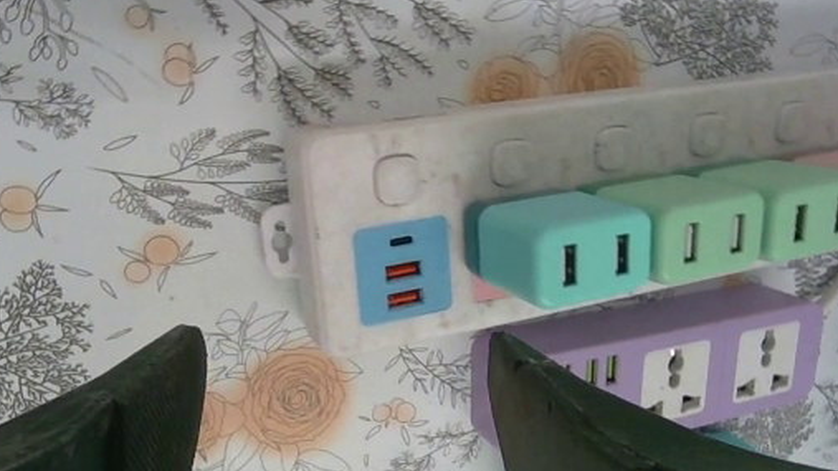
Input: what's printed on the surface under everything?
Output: It has a floral print with orange-toned blooms and dark line-drawn leaves and sprigs on a pale background.
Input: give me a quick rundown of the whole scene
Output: A white power strip with a blue USB panel lies on a flower-patterned surface, with a teal adapter and green ones along it. A purple power strip with white sockets sits next to it. Two dark gripper fingers come in from the bottom edge.
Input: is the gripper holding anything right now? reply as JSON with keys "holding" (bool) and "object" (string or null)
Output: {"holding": false, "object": null}
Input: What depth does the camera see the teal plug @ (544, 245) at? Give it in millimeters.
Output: 180
